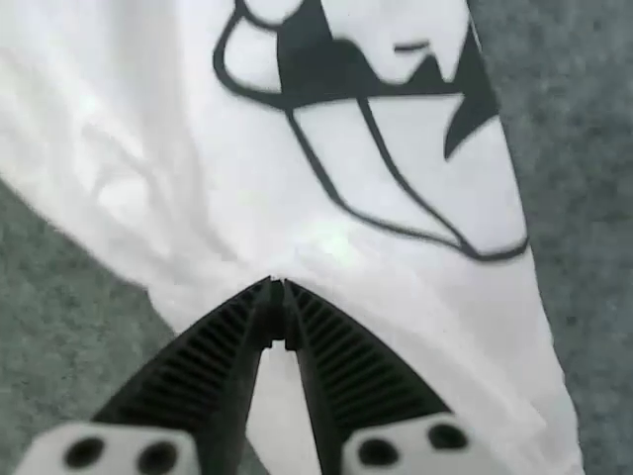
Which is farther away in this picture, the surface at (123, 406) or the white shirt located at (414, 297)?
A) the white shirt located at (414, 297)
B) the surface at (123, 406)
A
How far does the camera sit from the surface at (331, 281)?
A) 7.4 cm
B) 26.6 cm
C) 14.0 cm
C
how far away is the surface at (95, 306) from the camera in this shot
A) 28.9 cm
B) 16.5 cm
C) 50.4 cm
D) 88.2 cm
B
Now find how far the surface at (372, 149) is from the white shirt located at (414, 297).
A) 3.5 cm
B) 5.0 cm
B
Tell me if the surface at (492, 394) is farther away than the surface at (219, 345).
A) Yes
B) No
A
